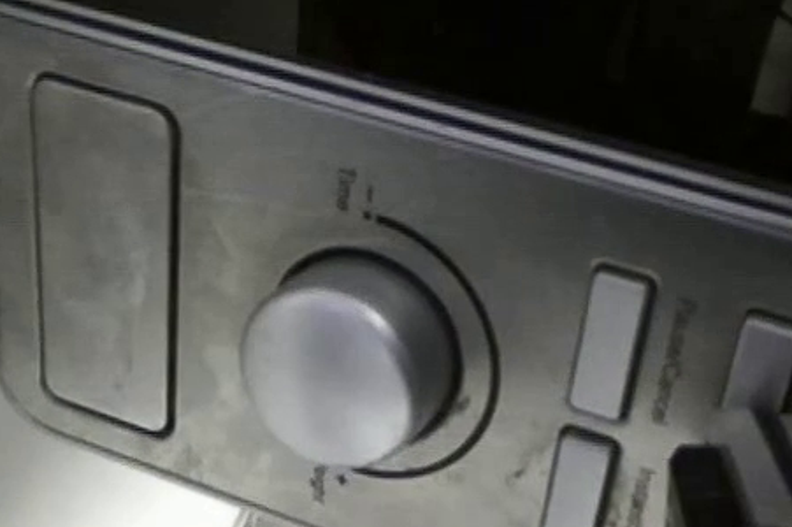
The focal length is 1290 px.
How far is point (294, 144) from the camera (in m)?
0.186
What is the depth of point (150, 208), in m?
0.200
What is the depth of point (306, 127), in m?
0.184
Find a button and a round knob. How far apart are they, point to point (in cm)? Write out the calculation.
Button: at (615, 313), depth ≈ 17.8 cm
Round knob: at (350, 339), depth ≈ 18.2 cm
Gap across the image ≈ 3.8 cm
Depth gap = 18.2 - 17.8 = 0.4 cm
Distance = sqrt(gap across the image^2 + depth gap^2) = sqrt(3.8^2 + 0.4^2) = 3.8 cm
